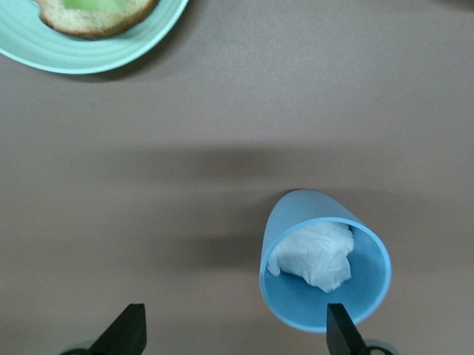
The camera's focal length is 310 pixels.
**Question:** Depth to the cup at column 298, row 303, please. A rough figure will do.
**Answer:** 215 mm

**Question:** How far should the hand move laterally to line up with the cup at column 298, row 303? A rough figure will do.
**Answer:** right by 40 mm

